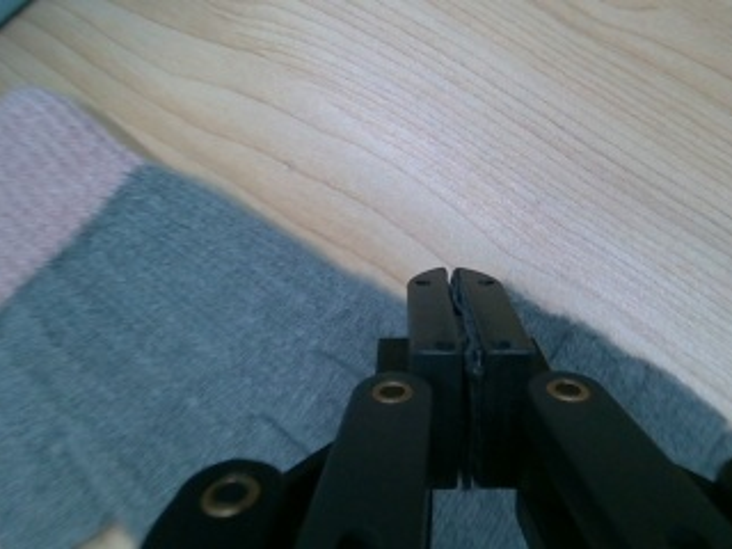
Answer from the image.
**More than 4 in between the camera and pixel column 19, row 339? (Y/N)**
Y

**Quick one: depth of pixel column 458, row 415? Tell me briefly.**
Looks like 3.0 in.

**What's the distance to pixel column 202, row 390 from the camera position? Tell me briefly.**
I'd estimate 5.2 in.

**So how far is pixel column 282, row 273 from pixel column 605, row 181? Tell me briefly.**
The distance is about 3.9 in.

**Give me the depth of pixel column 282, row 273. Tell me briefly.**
Approximately 5.5 in.

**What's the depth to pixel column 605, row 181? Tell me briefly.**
5.6 in, roughly.

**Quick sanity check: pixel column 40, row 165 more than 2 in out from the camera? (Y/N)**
Y

